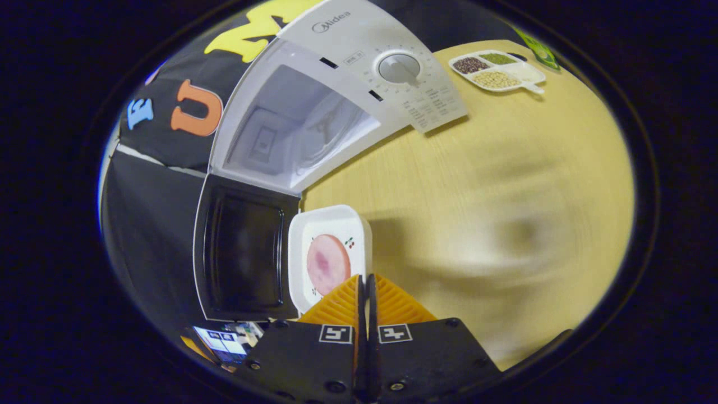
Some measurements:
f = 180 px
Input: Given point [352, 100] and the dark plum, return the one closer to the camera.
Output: No dark plum in view, so I can't say.
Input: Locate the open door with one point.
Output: [241, 252]
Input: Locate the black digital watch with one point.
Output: I don't see a black digital watch.
